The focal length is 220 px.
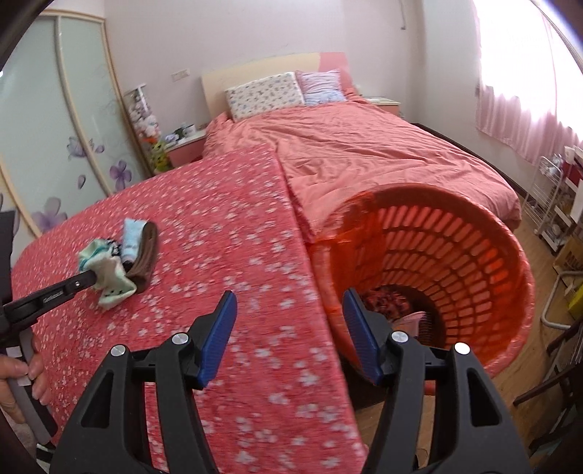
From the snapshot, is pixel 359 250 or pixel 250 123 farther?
pixel 250 123

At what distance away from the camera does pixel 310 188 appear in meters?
0.74

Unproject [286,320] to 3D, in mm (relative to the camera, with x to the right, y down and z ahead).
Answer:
(-4, 65, 169)

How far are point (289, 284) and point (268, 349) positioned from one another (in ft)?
0.20

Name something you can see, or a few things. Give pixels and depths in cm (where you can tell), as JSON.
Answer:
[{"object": "orange basket", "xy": [492, 255]}, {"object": "nightstand", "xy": [182, 146], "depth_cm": 170.0}]

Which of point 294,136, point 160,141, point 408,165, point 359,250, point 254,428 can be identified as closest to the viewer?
point 254,428

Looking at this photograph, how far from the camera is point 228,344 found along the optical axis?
0.16m

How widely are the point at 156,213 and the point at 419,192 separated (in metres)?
0.41

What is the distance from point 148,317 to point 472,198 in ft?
3.01

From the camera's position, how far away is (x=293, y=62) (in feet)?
5.46

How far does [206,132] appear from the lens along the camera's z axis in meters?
1.65

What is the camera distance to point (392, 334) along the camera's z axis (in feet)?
0.24

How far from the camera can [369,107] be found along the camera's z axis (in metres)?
1.57

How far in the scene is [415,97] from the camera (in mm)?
2158

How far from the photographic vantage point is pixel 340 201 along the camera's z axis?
669mm

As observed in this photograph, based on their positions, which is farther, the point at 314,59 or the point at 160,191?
the point at 314,59

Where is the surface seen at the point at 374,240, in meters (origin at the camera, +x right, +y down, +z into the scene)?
(0.125, 0.003, 0.325)

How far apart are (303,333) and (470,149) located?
8.887ft
